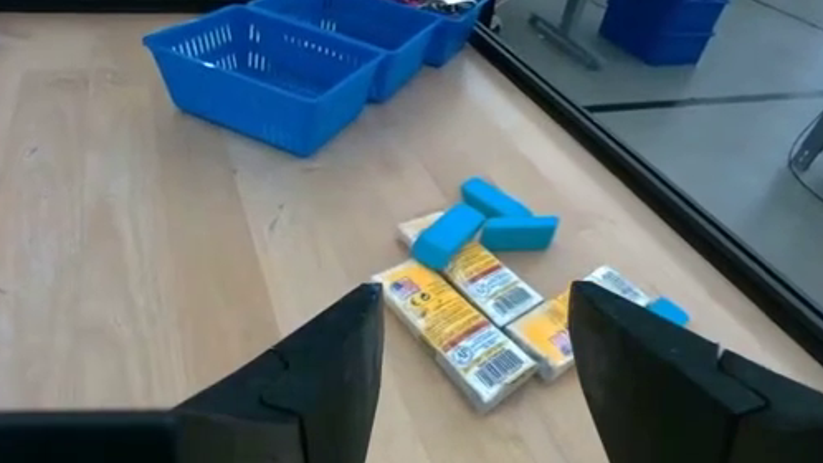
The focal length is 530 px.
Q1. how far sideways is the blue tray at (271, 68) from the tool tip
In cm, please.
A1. 15.2cm to the left or so.

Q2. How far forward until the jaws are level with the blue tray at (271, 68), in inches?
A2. The blue tray at (271, 68): 16.0in.

